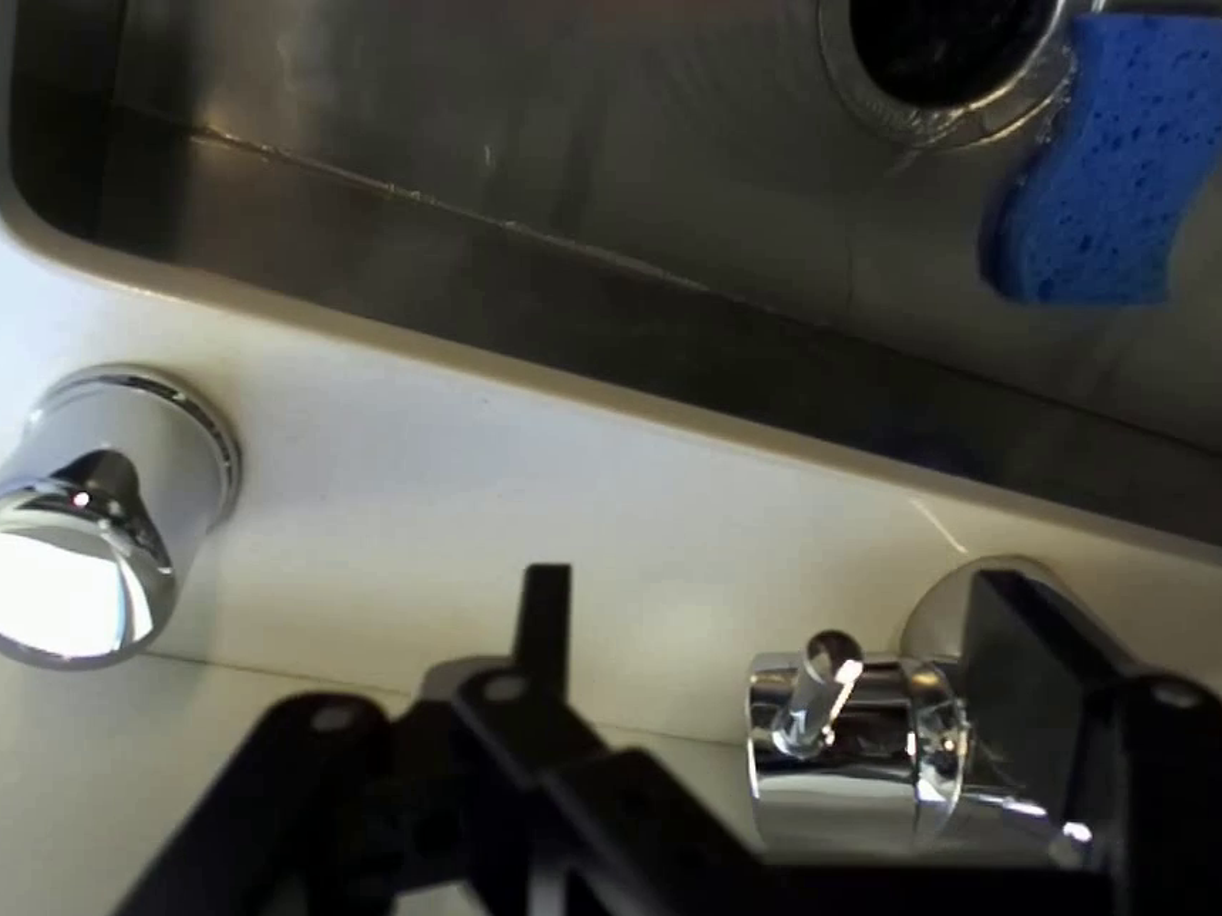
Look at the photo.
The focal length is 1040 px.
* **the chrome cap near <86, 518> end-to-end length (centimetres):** 6.9
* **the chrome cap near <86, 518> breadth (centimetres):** 3.9
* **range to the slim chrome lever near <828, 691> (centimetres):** 22.7
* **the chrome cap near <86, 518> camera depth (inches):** 7.5
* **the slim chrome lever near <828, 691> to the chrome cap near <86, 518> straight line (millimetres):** 154
